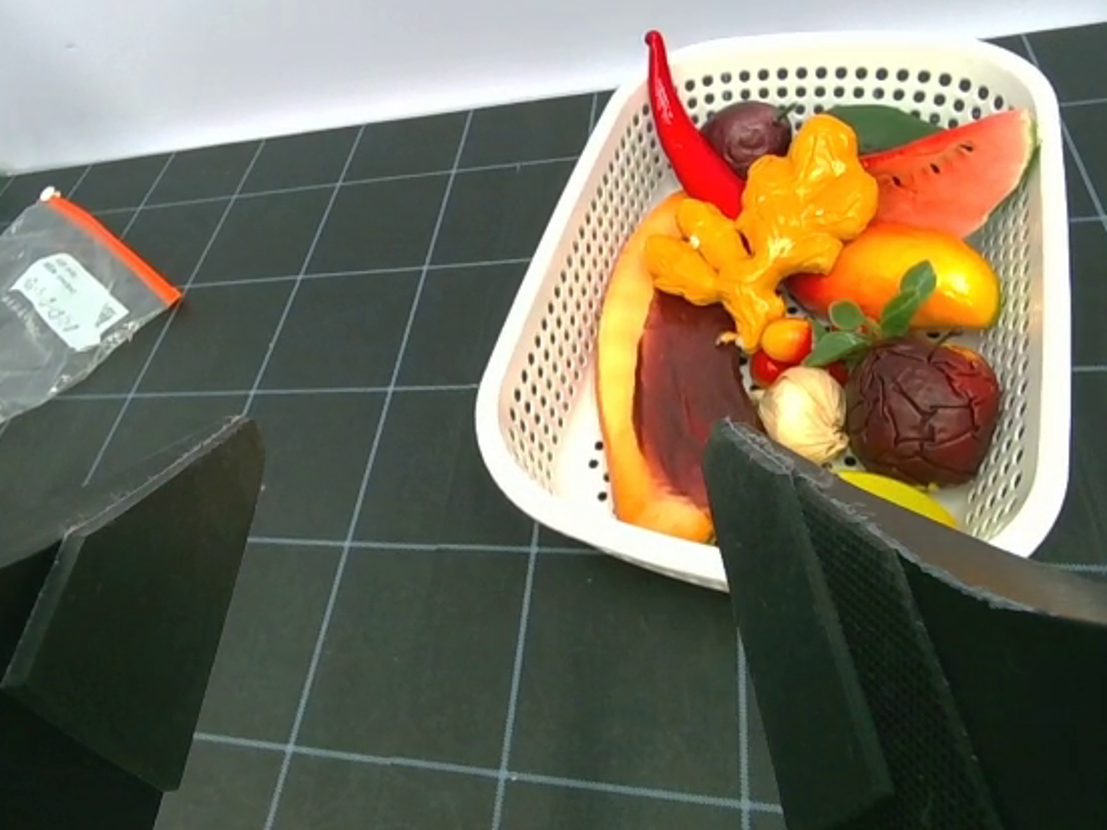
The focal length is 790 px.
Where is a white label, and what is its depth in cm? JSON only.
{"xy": [77, 308], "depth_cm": 62.5}
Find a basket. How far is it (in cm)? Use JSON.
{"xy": [537, 408], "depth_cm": 41.0}
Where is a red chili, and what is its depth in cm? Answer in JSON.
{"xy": [706, 177], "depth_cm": 46.7}
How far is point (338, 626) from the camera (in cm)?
41.5
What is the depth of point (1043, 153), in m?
0.377
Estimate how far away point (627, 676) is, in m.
0.361
